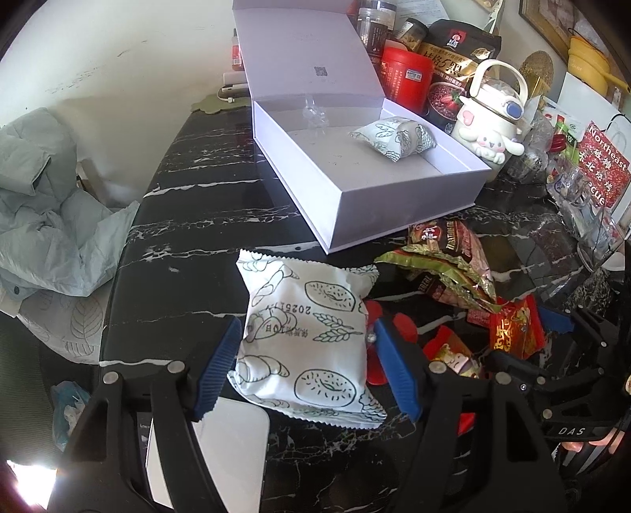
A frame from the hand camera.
**Given 0.21 meters, is the point at (132, 367) nearer the camera than that?**
Yep.

**Where along the depth axis is the point at (336, 454), counting from the camera? I need it in metres. No need to be exact. Answer in a sentence.**
It's about 0.10 meters away.

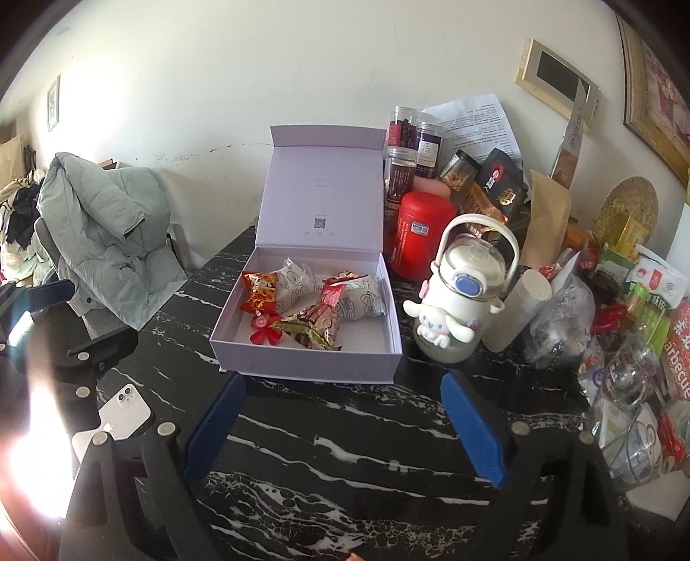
**Given 0.2 meters, is the point at (326, 169) nearer the camera than that?**
Nope.

**Where along the depth axis is the point at (298, 448), counting from the camera? I need it in metres. No need to be exact. Answer in a sentence.**
It's about 0.25 meters away.

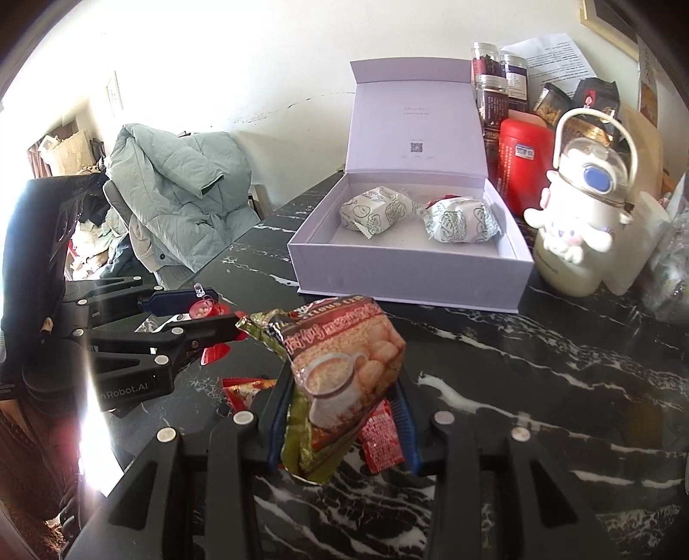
**Given 0.2 meters, is the point at (394, 408) nearer the camera than that?**
Yep.

**Where along the depth axis is the point at (510, 113), counting from the camera? I need it in metres. No need to be exact. Answer in a sentence.**
It's about 0.31 meters away.

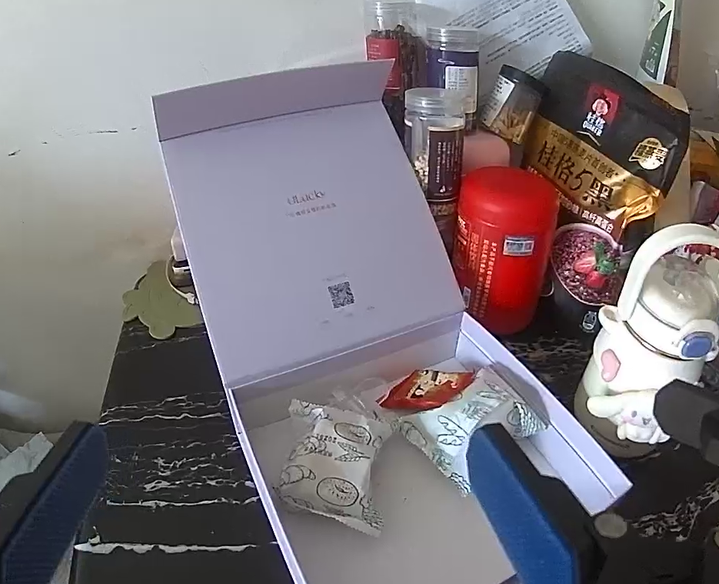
**Given 0.18 meters, is the point at (484, 390) nearer the camera than that?**
Nope.

**Where along the depth axis is the point at (407, 425), counting from the camera? I need it in metres. No need to be exact. Answer in a sentence.**
It's about 0.37 meters away.

